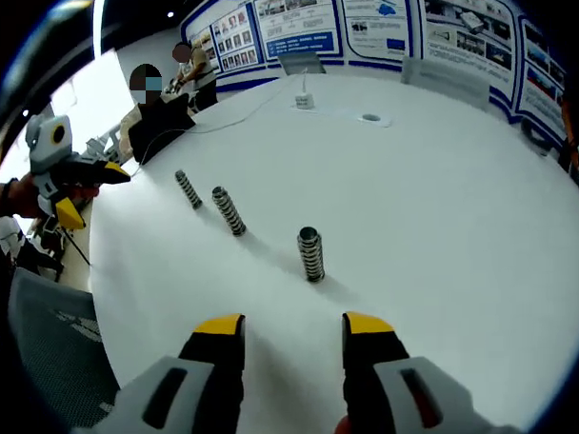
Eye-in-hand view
> Given the surface at <414, 76> and the surface at <227, 159>, return the one closer to the camera. Use a full sentence.
Between the surface at <414, 76> and the surface at <227, 159>, the one that comes first in depth is the surface at <227, 159>.
> How far from the camera would you say the surface at <362, 311> is? Use a full sentence.
Seen from the camera, the surface at <362, 311> lies at a depth of 13.4 centimetres.
> How far does the surface at <362, 311> sit from the surface at <362, 78>? Use a full sentence.
A straight line from the surface at <362, 78> to the surface at <362, 311> would be 95.0 centimetres long.
> Say the depth of the surface at <409, 240>. Use a full sentence.
The camera sees the surface at <409, 240> at a depth of 16.6 centimetres.
> Determine the distance from the surface at <414, 76> to the surface at <318, 144>. Use a full sentence.
The distance separating the surface at <414, 76> and the surface at <318, 144> is roughly 77.0 centimetres.
